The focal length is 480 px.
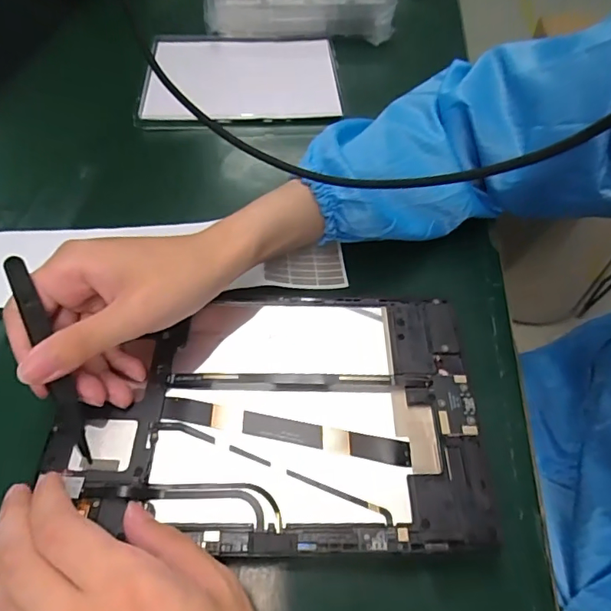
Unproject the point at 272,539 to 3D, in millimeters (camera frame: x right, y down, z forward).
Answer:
(-16, 114, 250)

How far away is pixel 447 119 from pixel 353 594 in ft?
1.004

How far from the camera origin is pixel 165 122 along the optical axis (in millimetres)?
458

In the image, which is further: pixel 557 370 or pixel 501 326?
pixel 557 370

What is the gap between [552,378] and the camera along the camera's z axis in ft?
1.639

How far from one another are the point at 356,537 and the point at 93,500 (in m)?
0.133

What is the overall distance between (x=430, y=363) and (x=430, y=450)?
52 mm

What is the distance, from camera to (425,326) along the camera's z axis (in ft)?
1.035

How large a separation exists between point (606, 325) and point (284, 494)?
361 mm

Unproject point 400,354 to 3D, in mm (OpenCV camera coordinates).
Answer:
(60, 30, 305)

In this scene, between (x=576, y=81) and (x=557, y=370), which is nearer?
(x=576, y=81)

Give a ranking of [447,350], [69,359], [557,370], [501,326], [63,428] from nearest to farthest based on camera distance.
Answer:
[69,359], [63,428], [447,350], [501,326], [557,370]

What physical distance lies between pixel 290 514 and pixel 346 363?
117 millimetres

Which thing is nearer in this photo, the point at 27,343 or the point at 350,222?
the point at 27,343

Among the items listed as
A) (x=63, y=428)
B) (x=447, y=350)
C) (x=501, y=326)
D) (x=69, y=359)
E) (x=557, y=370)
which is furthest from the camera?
(x=557, y=370)

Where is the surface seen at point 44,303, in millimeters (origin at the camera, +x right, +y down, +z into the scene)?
(-138, -2, 258)

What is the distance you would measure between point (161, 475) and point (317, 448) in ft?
0.275

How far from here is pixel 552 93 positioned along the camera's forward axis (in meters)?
0.294

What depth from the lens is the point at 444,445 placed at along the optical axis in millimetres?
277

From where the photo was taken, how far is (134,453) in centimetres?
27.1

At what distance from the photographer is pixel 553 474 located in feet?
1.347

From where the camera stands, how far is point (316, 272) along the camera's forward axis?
370 millimetres

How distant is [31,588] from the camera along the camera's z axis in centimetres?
19.7
